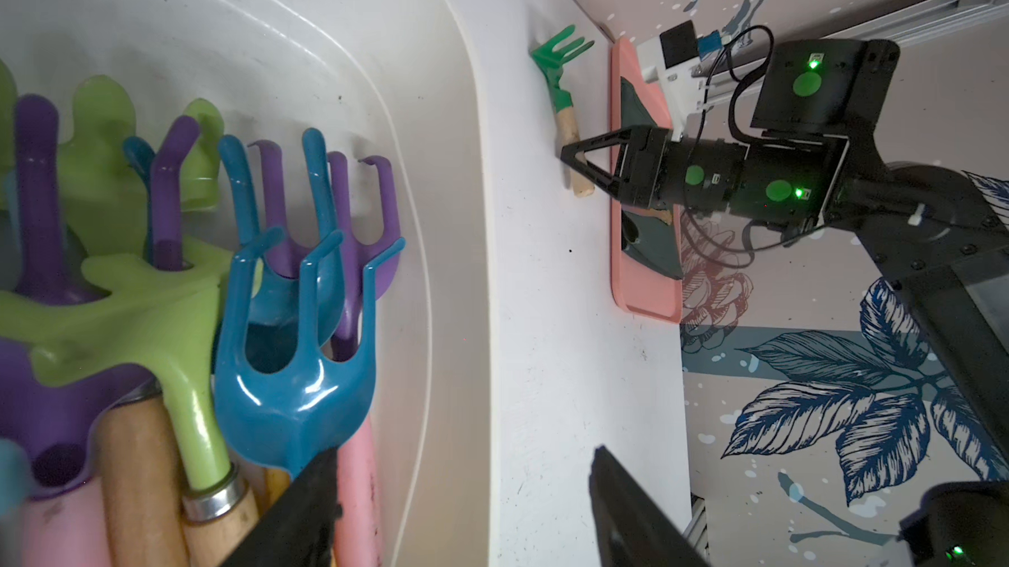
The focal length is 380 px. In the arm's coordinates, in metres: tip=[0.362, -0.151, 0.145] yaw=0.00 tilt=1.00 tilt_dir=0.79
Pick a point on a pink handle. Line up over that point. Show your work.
Pink handle: pixel (64, 532)
Spot straight below the gripper: (305, 409)
Gap right in the image: about -0.066 m
Gap up in the image: about -0.024 m
Image right, in the arm's axes = (cos(yaw), sin(yaw)) = (cos(0.00), sin(0.00)) = (1.000, 0.000)
Image up, in the arm's axes = (-sin(yaw), cos(yaw)) = (0.000, 1.000)
Move = gap right * image right + gap up * image up = -0.066 * (1.000, 0.000) + (-0.024) * (0.000, 1.000) = (-0.066, -0.024) m
Target = tip + move = (0.362, -0.151) + (-0.066, -0.024) = (0.296, -0.175) m
Length of the move = sqrt((-0.066)^2 + (-0.024)^2) = 0.070 m
Lined up to begin with (within 0.02 m)? 0.070 >= 0.02, so no
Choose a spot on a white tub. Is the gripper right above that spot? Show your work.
White tub: pixel (296, 23)
Spot straight below the gripper: (305, 409)
Gap right in the image: about -0.005 m
Gap up in the image: about 0.177 m
Image right, in the arm's axes = (cos(yaw), sin(yaw)) = (cos(0.00), sin(0.00)) = (1.000, 0.000)
Image up, in the arm's axes = (-sin(yaw), cos(yaw)) = (0.000, 1.000)
Move = gap right * image right + gap up * image up = -0.005 * (1.000, 0.000) + 0.177 * (0.000, 1.000) = (-0.005, 0.177) m
Target = tip + move = (0.362, -0.151) + (-0.005, 0.177) = (0.357, 0.026) m
Length of the move = sqrt((-0.005)^2 + 0.177^2) = 0.177 m
Lined up (within 0.02 m)? 0.177 >= 0.02, so no
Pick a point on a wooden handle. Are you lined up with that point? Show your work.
Wooden handle: pixel (136, 438)
Spot straight below the gripper: (305, 409)
Gap right in the image: about -0.051 m
Gap up in the image: about -0.004 m
Image right, in the arm's axes = (cos(yaw), sin(yaw)) = (cos(0.00), sin(0.00)) = (1.000, 0.000)
Image up, in the arm's axes = (-sin(yaw), cos(yaw)) = (0.000, 1.000)
Move = gap right * image right + gap up * image up = -0.051 * (1.000, 0.000) + (-0.004) * (0.000, 1.000) = (-0.051, -0.004) m
Target = tip + move = (0.362, -0.151) + (-0.051, -0.004) = (0.311, -0.155) m
Length of the move = sqrt((-0.051)^2 + (-0.004)^2) = 0.051 m
Lined up (within 0.02 m)? 0.051 >= 0.02, so no
